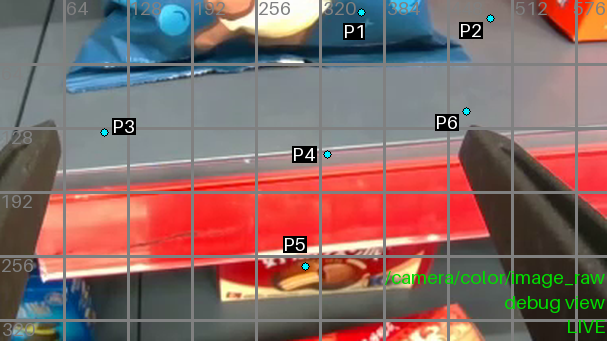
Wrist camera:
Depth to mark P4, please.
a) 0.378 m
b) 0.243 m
b) 0.243 m
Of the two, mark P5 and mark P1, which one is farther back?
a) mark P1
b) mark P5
b) mark P5
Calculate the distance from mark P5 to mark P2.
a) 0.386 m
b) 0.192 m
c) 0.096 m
a) 0.386 m
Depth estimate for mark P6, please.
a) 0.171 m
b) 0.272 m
b) 0.272 m
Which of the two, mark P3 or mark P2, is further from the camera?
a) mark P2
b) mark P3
a) mark P2
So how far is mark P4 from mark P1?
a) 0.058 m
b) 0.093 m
b) 0.093 m
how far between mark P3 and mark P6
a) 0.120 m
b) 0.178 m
b) 0.178 m
